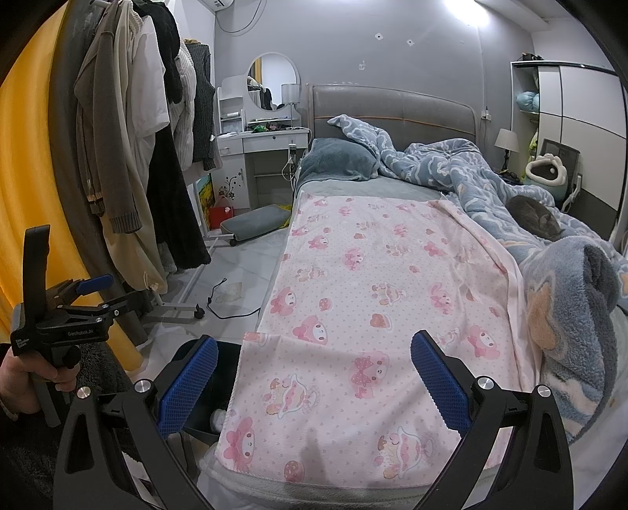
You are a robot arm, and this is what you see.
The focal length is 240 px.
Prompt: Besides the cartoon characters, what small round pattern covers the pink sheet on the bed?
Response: dots

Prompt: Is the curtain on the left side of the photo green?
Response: no

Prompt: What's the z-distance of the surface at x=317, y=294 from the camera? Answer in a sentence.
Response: It's roughly 39.7 cm from the lens.

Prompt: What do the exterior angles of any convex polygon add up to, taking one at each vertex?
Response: They always add up to 360 degrees.

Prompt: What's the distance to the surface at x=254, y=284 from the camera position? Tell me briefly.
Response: Looks like 114.4 cm.

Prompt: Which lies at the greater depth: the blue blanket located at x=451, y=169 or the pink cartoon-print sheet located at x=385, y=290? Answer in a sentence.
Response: The blue blanket lies farther out.

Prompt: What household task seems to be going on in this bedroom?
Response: making the bed

